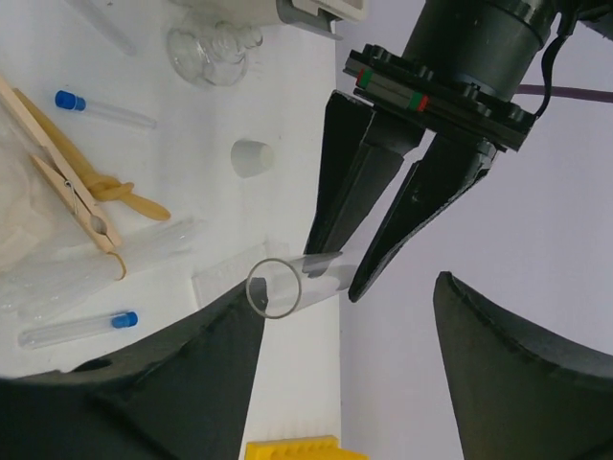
How far should the end effector advance along its axis to be level with the bottle located at x=209, y=43?
12.2 inches

How far left or right should I steer the arm to line up with the bottle located at x=209, y=43?
5.4 inches left

